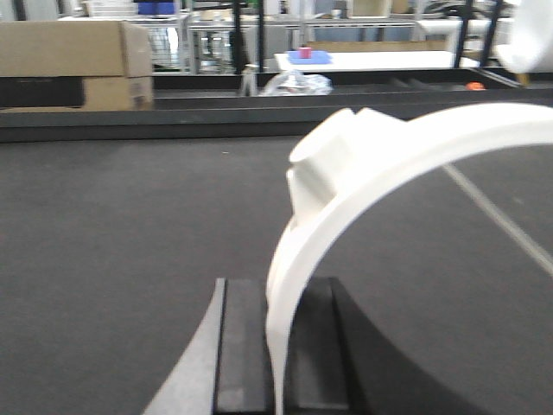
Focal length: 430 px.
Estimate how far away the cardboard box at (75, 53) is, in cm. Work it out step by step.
Physical size ≈ 20.8 cm
Edges: (75, 22), (76, 110)
Size in the image = √((76 − 75)² + (110 − 22)²) = 88 px
Depth = focal length × physical size / size in the image = 430 × 20.8 / 88 = 101.6 cm
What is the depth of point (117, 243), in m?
0.69
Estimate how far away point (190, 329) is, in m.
0.52
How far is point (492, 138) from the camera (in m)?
0.08
